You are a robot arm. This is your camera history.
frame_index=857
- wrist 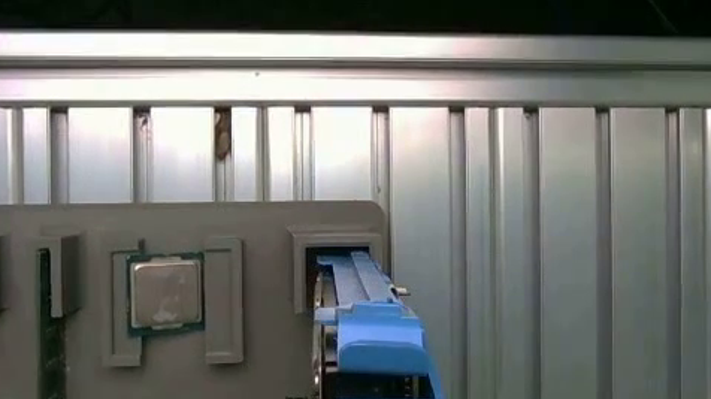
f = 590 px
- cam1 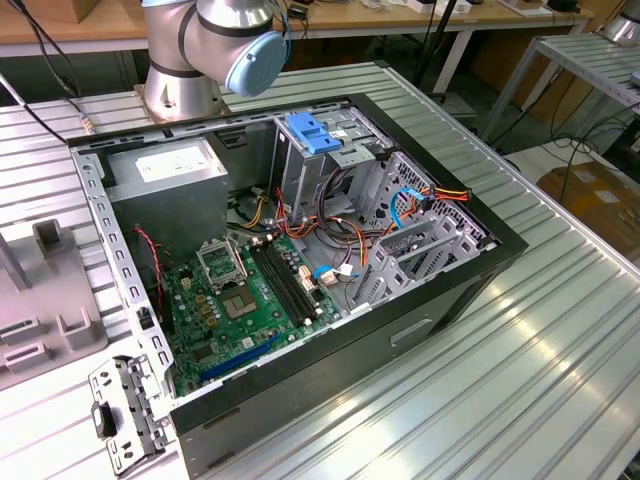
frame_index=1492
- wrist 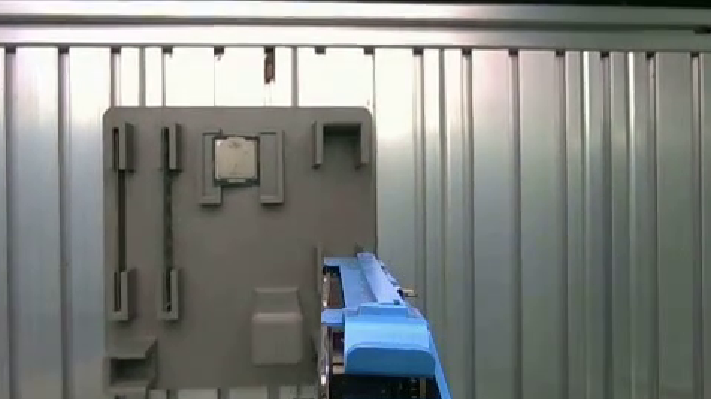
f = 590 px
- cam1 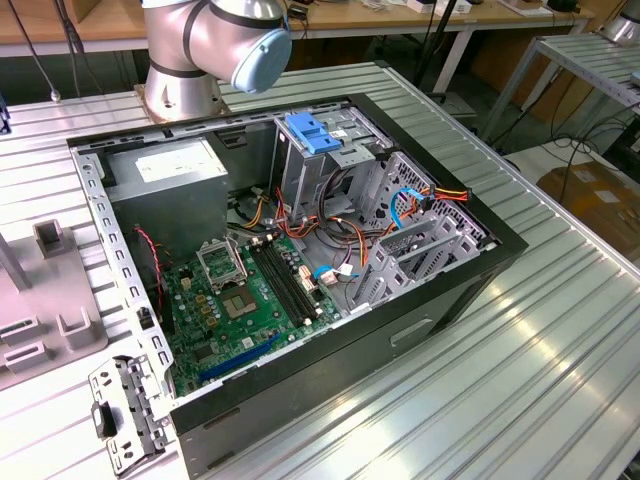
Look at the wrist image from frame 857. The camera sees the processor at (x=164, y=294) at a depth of 277mm.
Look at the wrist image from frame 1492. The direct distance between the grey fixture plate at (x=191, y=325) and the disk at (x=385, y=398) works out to 366mm.
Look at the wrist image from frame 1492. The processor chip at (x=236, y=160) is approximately 33mm in width.
